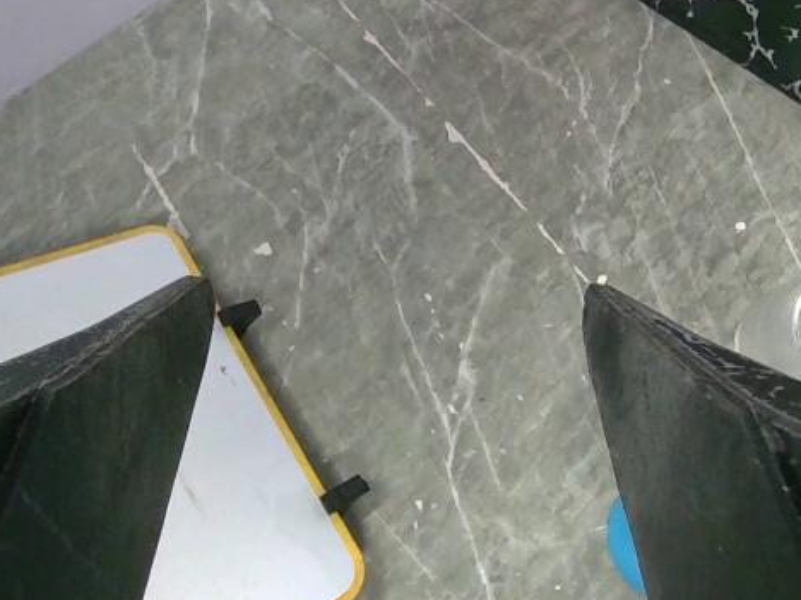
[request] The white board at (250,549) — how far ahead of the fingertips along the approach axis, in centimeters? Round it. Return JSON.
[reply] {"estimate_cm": 2}
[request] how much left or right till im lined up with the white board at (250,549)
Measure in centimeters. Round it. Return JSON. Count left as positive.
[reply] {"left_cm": 9}
